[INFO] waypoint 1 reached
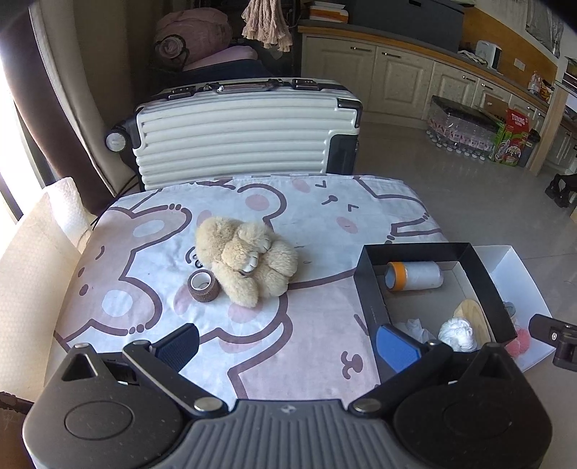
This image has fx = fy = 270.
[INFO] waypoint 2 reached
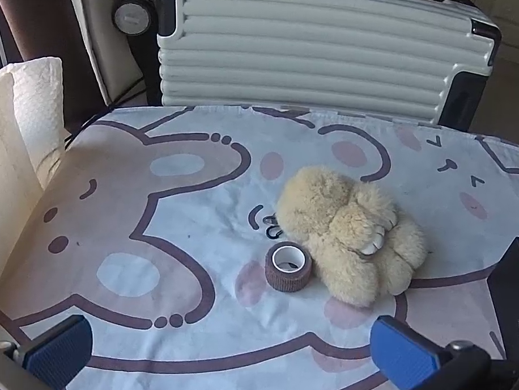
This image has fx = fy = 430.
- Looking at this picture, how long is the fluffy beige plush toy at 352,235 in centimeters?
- approx. 14.6 centimeters
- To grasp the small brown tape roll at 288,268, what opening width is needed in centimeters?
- approx. 4.3 centimeters
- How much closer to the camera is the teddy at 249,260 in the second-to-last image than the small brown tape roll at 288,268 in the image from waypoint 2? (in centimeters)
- 5.7 centimeters
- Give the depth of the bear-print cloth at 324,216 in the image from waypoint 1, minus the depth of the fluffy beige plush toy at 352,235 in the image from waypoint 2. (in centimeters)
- 13.3 centimeters
